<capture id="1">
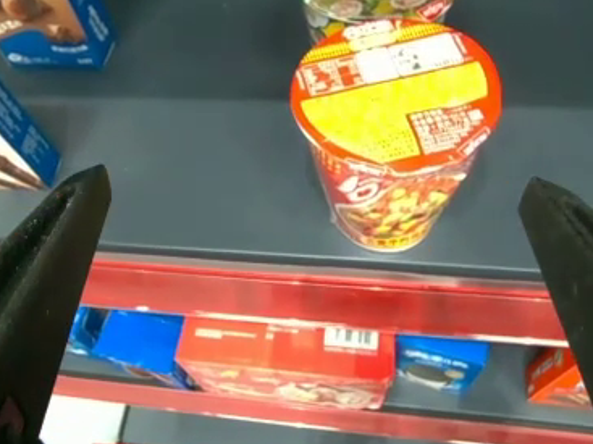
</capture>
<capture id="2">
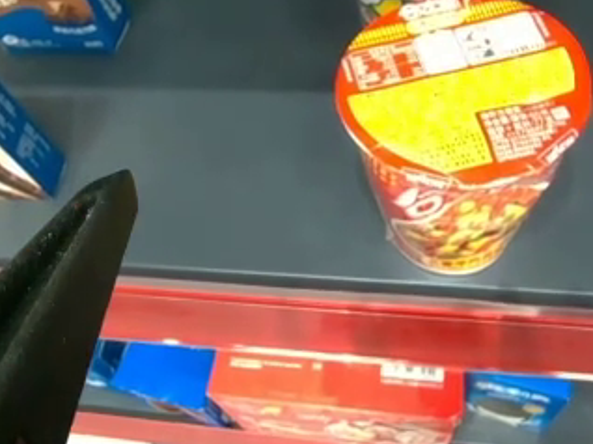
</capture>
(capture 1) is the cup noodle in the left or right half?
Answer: right
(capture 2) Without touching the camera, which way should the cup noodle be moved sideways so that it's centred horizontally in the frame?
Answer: left
